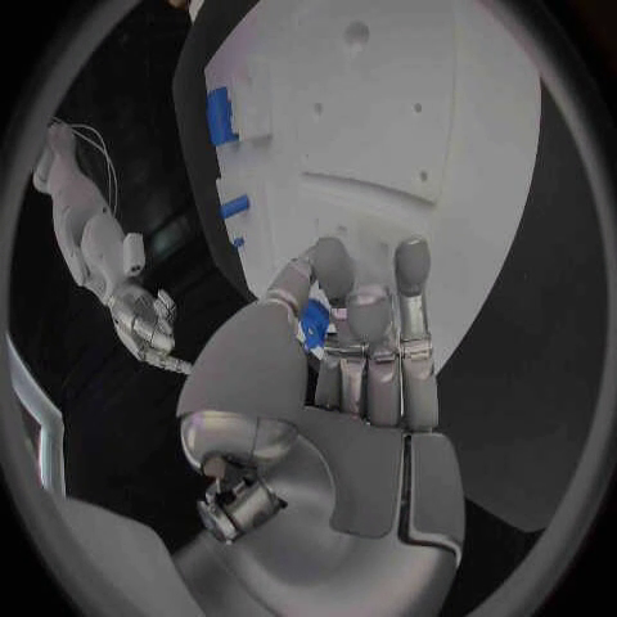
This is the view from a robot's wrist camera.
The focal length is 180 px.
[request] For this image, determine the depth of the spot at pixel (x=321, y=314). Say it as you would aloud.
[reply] Eight inches.
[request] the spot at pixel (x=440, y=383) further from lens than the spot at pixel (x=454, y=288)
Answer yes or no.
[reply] Yes.
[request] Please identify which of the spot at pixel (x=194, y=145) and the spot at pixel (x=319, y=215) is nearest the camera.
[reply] The spot at pixel (x=319, y=215).
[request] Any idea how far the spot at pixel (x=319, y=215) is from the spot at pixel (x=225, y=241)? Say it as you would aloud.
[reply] Fourteen inches.
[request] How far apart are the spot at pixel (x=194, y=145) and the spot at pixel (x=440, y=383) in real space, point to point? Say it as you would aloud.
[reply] Twenty-three inches.
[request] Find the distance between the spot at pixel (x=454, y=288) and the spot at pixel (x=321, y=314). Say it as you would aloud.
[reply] Five inches.
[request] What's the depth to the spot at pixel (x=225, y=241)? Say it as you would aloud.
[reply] Sixteen inches.
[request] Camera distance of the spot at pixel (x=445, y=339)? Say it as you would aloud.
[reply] Four inches.
